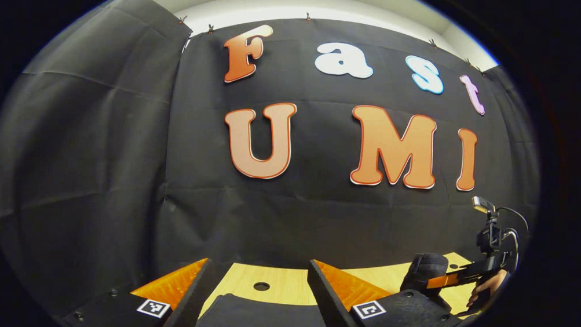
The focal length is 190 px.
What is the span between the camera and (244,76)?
0.73 metres

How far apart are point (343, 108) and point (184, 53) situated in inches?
34.14

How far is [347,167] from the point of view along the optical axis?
0.64m

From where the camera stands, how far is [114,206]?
0.40 metres

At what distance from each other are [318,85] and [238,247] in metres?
0.82

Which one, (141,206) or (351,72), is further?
(351,72)

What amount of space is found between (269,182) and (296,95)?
0.40m

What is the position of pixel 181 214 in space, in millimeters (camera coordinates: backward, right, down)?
(-664, -463, 239)

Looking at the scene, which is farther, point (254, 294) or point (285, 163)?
point (285, 163)

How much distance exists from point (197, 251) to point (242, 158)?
20.25 inches

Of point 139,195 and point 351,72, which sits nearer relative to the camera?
point 139,195

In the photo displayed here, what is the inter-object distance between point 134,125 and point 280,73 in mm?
629

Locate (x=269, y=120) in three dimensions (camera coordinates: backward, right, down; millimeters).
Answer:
(-701, -76, -192)

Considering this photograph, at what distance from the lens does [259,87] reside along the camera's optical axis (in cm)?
71.1

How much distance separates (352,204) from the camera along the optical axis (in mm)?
636

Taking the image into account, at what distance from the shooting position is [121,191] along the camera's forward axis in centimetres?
44.0

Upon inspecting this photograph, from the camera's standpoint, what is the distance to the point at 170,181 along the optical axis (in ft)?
2.19

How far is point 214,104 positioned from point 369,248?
950 mm

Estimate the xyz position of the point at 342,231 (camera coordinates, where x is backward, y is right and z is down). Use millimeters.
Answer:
(-633, 202, 280)

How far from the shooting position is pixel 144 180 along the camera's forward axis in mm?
550

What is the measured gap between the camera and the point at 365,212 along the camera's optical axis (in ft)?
2.08
